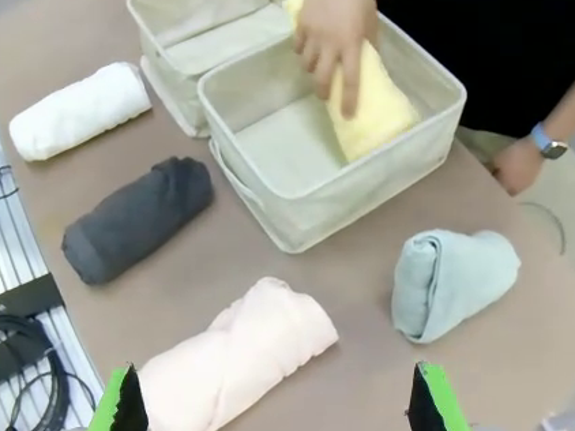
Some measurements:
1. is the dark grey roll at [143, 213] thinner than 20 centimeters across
yes
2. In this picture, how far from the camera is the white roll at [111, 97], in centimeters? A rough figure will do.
67 centimeters
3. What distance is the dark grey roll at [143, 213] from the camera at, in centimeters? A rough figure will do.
58 centimeters
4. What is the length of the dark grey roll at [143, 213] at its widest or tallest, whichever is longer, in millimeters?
209 millimeters
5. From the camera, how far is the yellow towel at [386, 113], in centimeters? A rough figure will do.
59 centimeters
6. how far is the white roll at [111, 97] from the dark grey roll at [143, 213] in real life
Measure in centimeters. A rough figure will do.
21 centimeters
